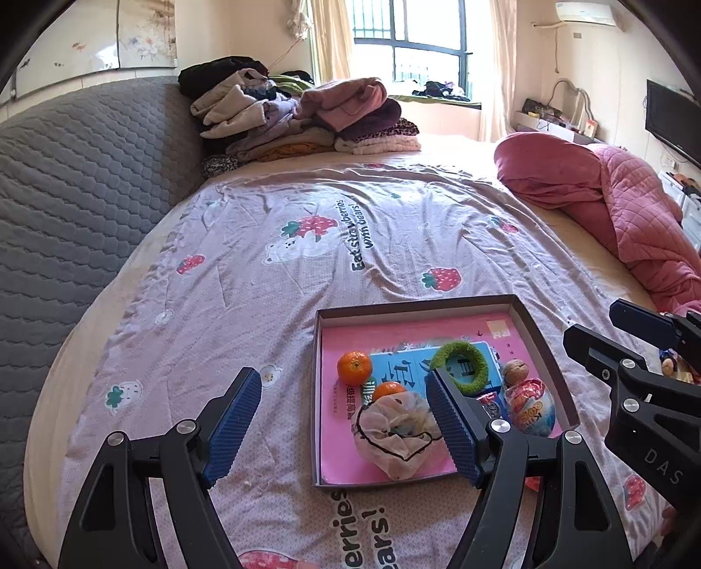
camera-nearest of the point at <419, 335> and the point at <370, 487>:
The point at <370, 487>.
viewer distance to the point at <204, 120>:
85 centimeters.
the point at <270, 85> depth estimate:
98 centimeters.
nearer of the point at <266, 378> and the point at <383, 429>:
The point at <383, 429>.
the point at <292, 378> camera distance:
31 centimeters.
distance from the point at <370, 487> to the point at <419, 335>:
21 centimeters.
